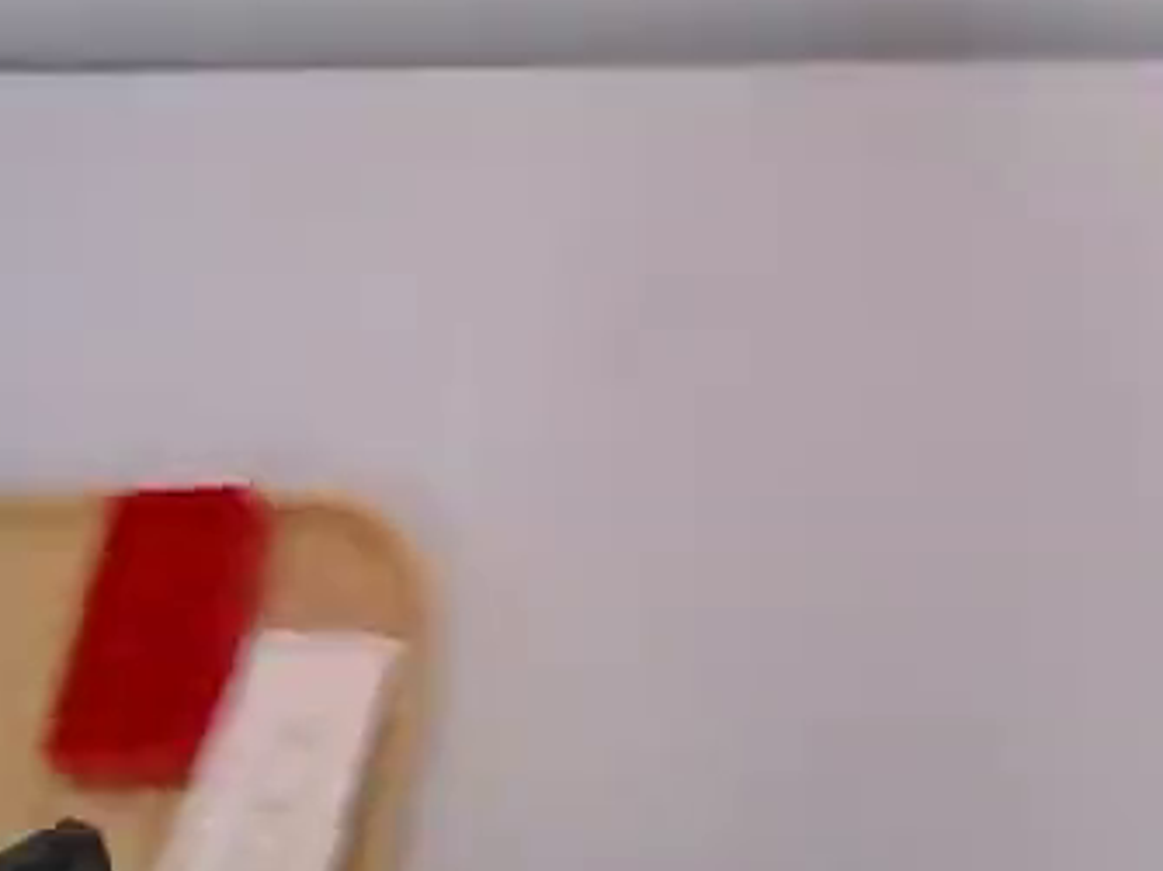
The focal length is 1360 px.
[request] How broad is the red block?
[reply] The breadth of the red block is about 3.5 cm.
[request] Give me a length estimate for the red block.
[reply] The longest measurement of the red block is around 6.8 cm.
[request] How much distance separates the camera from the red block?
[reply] From the viewpoint of this photo, the red block is 29.0 cm away.
